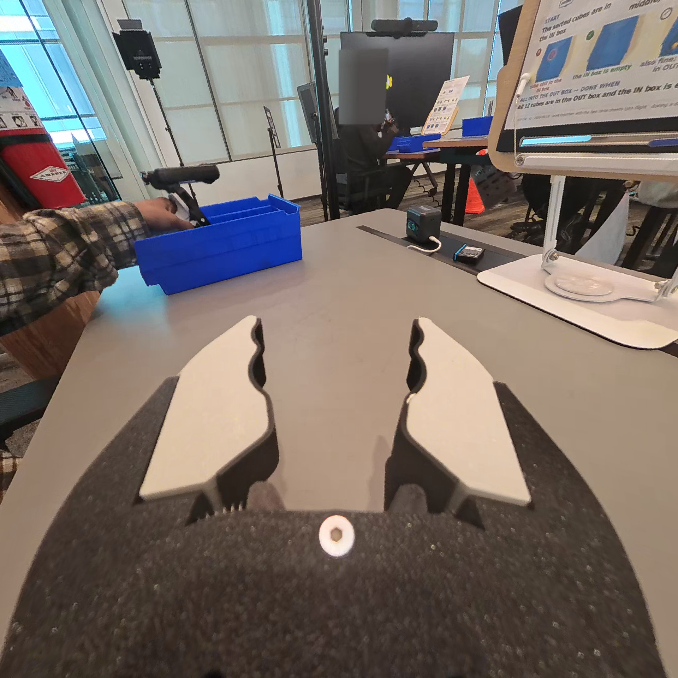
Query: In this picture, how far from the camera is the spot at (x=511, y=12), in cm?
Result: 140.5 centimetres.
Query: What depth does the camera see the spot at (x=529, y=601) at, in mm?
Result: 42 millimetres or so.
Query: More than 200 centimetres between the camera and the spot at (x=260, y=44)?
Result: Yes.
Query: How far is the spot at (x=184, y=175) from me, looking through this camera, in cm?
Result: Somewhere near 52.0 centimetres.
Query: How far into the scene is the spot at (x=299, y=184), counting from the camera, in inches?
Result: Roughly 196.6 inches.
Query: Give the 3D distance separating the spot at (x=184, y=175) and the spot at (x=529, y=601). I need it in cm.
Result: It's about 66.3 centimetres.
